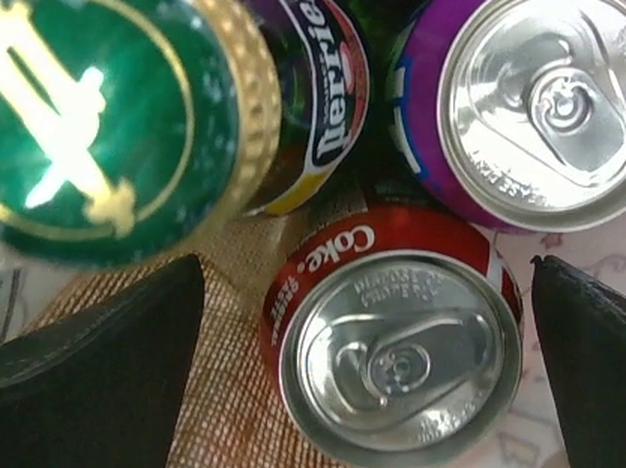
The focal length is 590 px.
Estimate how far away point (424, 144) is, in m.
0.13
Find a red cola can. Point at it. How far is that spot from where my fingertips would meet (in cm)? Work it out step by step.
Where the fingertips would meet: at (364, 276), depth ≈ 14.9 cm
Red cola can: at (394, 309), depth ≈ 12.6 cm
Forward = object depth − fingertip depth = 12.6 − 14.9 = -2.3 cm
Right of the fingertips ≈ 0.7 cm
Down from the fingertips ≈ 0.4 cm
Total distance = √(forward² + right² + down²) = √((-2.3)² + 0.7² + 0.4²) = 2.4 cm
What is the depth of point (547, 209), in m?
0.12
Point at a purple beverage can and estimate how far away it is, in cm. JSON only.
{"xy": [541, 74], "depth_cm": 12.0}
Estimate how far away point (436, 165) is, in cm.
12.7
